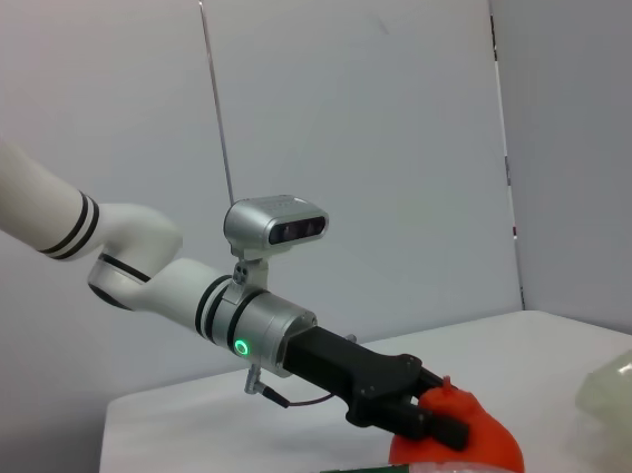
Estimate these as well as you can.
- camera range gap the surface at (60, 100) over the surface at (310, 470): 240 mm.
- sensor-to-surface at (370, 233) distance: 923 mm.
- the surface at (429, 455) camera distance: 444 mm.
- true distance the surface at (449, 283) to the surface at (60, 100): 562 mm.
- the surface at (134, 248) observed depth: 597 mm.
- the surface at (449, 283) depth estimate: 964 mm.
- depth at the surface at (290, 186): 883 mm.
